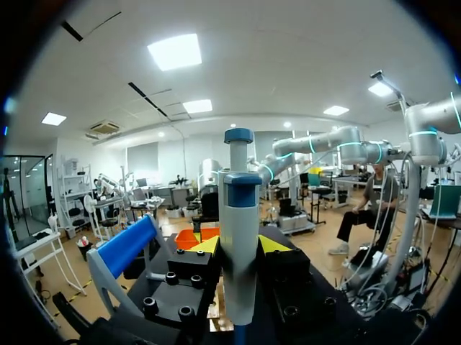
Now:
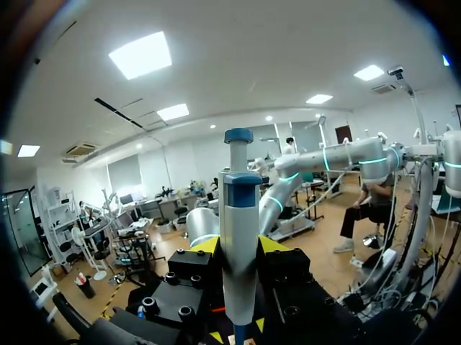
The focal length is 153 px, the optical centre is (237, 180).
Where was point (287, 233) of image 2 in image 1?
[287, 231]
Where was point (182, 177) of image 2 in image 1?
[198, 169]
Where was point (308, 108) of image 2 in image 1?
[325, 118]
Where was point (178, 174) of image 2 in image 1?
[194, 166]
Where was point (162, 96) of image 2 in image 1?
[189, 90]
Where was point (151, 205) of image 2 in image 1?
[164, 192]
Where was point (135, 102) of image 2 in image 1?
[164, 91]
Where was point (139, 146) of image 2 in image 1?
[161, 134]
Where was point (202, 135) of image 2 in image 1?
[222, 133]
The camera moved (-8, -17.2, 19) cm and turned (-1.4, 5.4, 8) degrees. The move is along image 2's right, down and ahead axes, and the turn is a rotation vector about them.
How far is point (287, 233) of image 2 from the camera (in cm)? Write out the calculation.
In image 1: (287, 231)
Lens distortion: too large to triangulate
Estimated depth ≈ 215.2 cm
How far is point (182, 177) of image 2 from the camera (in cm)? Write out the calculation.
In image 1: (198, 169)
Lens distortion: small
With the camera's turn undone = (198, 169) rotated by (1.4, -5.4, -8) degrees = (181, 172)
Shift in y = 172 - 177 = -5 px, too small to triangulate
Estimated depth ≈ 505.4 cm
